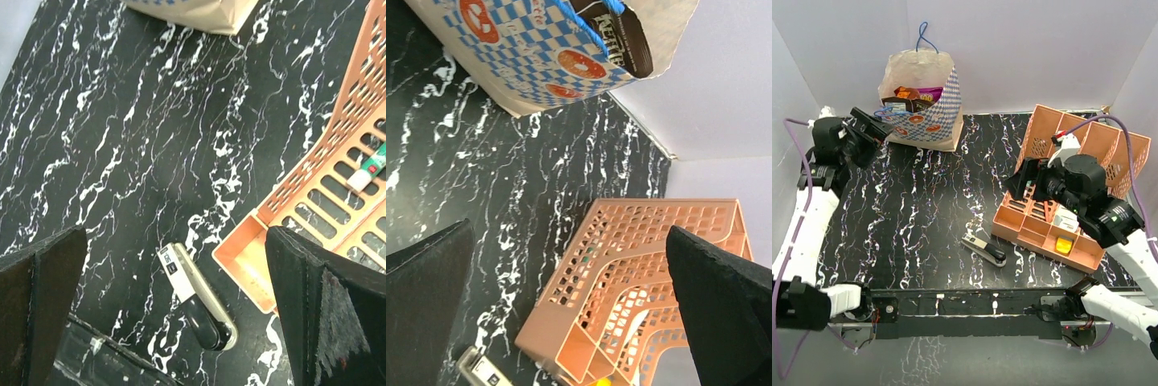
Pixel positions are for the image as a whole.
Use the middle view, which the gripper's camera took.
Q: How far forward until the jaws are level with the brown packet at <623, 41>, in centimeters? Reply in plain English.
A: To be level with the brown packet at <623, 41>, the gripper must still advance 21.4 cm.
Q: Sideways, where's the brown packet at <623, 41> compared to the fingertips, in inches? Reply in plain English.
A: The side offset from the fingertips to the brown packet at <623, 41> works out to 1.9 in to the right.
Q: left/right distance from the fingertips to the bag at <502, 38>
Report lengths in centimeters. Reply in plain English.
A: For the fingers to line up with the bag at <502, 38>, the hand should shift 6.4 cm to the left.
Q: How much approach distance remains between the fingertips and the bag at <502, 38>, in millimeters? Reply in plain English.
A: Only counting the approach direction, the bag at <502, 38> is forward of the fingertip plane by 218 mm.
